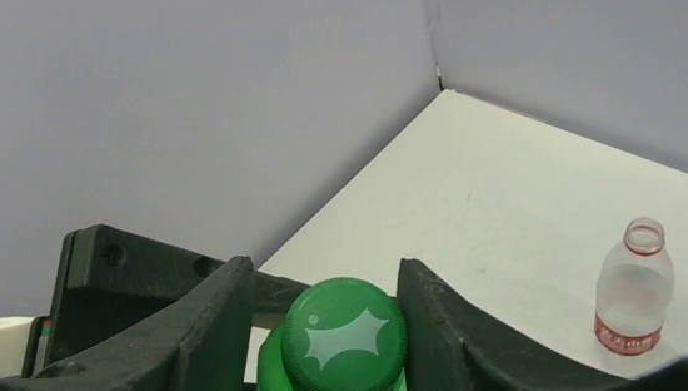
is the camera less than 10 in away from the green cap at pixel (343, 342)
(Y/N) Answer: Y
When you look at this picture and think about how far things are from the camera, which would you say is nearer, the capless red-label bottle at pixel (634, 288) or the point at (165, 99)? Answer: The capless red-label bottle at pixel (634, 288) is nearer the lens.
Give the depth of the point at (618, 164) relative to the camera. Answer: 79 cm from the camera.
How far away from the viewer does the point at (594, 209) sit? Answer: Approximately 76 cm.
